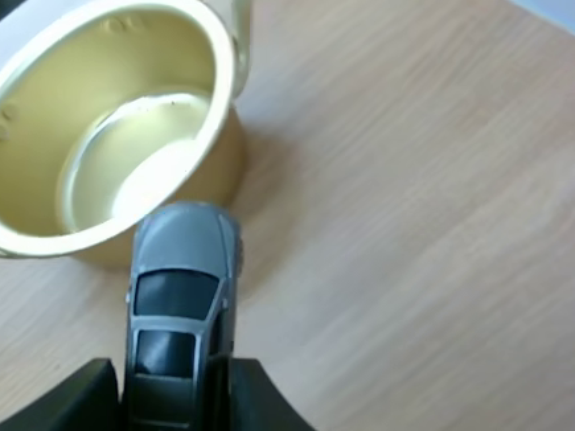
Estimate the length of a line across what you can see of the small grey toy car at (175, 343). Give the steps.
Physical size: about 2.4 cm
Opposite edges: (128, 340), (233, 347)
Size in pixels = sqrt((233 - 128)^2 + (347 - 340)^2) = 105 px
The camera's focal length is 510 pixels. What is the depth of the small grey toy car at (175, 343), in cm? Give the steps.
Distance from the camera = focal length * physical size / size in pixels = 510 * 2.4 / 105 = 11.7 cm
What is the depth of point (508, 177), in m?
0.238
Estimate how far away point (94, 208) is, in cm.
32.3
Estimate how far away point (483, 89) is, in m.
0.261
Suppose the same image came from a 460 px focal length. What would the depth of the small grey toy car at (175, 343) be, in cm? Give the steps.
Distance from the camera = focal length * physical size / size in pixels = 460 * 2.4 / 105 = 10.5 cm
